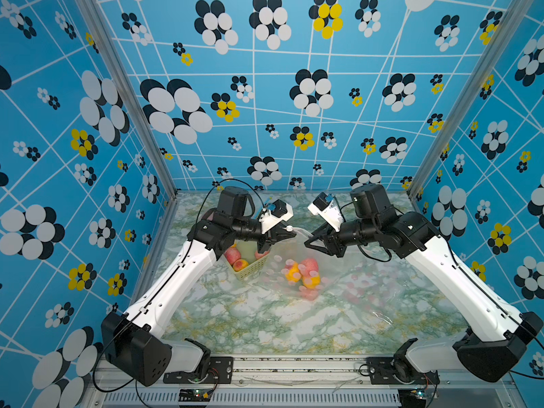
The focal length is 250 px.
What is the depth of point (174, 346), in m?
0.545
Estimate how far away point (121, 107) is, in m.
0.876
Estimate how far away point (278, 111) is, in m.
0.965
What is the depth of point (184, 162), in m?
1.138
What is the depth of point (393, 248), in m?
0.474
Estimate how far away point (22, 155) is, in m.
0.542
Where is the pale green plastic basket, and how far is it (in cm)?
(248, 250), 100.2 cm
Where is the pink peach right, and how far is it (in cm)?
(310, 264), 77.9 cm
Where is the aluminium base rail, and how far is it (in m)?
(258, 382), 0.739 m
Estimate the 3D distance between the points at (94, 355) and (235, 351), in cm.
42.6
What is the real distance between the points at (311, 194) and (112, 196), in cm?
81.9
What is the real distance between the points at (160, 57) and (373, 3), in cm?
67.0
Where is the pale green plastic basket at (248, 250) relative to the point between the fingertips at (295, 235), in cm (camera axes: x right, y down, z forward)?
-16.4, 8.6, 32.4
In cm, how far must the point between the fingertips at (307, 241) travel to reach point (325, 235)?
9.1
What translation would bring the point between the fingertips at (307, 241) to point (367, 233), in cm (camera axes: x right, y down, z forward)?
11.7, -3.1, -11.8
